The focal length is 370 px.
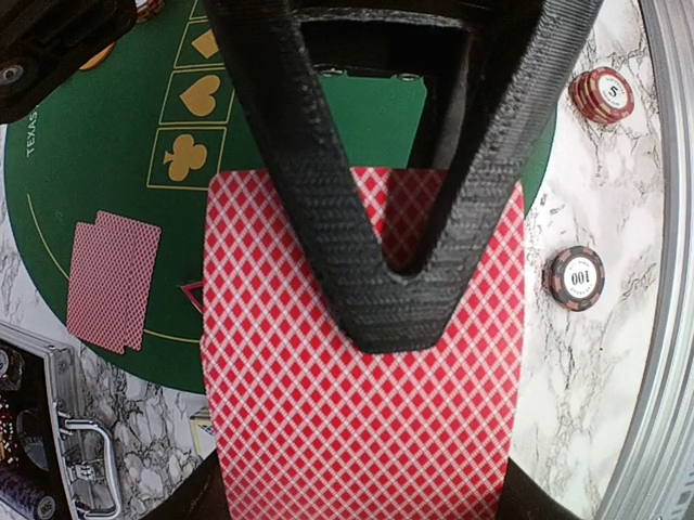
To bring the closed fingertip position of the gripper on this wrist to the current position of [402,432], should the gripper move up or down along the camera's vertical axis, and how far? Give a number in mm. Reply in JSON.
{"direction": "up", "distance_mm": 22}

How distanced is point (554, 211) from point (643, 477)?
0.242 m

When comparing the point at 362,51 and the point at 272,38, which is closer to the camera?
the point at 272,38

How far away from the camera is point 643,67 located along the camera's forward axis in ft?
0.655

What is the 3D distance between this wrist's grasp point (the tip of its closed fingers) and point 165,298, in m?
0.182

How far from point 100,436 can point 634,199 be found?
1.474 feet

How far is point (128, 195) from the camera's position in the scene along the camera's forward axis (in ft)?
0.726

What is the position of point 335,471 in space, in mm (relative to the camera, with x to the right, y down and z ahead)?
(-4, 42, 67)

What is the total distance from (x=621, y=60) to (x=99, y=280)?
432 millimetres

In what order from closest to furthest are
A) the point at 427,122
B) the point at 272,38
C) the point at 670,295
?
the point at 272,38
the point at 427,122
the point at 670,295

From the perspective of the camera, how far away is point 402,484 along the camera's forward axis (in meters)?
0.065

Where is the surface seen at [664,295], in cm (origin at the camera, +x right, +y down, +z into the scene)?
(23.0, 2.0, 20.3)

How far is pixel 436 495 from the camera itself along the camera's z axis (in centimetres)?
6.5

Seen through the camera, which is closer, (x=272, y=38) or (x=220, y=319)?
(x=272, y=38)

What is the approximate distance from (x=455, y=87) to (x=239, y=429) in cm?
9.0

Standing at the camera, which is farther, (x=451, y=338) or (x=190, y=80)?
(x=190, y=80)

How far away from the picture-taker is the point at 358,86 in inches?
8.32

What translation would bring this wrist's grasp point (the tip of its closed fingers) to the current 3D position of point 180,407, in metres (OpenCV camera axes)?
(-0.122, 0.045, 0.131)

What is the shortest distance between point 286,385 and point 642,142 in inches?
11.35

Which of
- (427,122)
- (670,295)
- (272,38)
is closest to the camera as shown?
(272,38)

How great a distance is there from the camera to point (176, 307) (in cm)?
22.0

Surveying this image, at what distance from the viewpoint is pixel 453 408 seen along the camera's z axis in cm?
6.3

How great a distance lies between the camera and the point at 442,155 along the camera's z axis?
0.077 meters

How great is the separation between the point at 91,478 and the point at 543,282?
1.208ft

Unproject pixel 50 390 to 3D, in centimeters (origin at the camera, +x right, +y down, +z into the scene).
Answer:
(-22.6, 9.2, 19.7)

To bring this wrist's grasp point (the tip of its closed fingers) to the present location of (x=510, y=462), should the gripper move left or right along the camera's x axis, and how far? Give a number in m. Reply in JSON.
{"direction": "right", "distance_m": 0.035}

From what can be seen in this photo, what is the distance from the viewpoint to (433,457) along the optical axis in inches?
2.54
